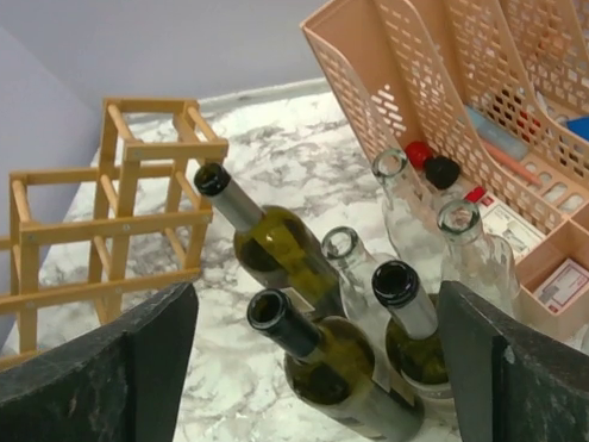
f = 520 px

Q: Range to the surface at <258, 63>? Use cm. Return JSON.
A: {"value_cm": 90.6}
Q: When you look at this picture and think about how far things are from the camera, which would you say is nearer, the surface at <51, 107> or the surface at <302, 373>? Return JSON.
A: {"value": "surface at <302, 373>"}
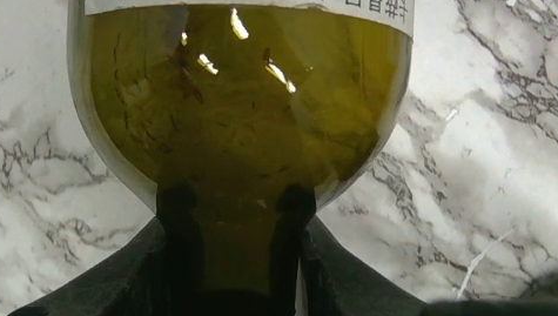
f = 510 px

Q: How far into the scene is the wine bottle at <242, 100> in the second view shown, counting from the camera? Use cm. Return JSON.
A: {"value_cm": 8.6}
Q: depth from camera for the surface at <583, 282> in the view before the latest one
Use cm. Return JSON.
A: {"value_cm": 51.5}
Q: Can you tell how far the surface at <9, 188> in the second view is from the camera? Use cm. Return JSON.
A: {"value_cm": 19.9}
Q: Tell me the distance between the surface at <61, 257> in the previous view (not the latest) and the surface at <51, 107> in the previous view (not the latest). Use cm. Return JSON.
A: {"value_cm": 31.2}
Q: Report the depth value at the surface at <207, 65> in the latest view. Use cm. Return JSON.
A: {"value_cm": 8.3}
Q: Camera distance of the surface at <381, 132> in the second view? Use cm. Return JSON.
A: {"value_cm": 10.4}
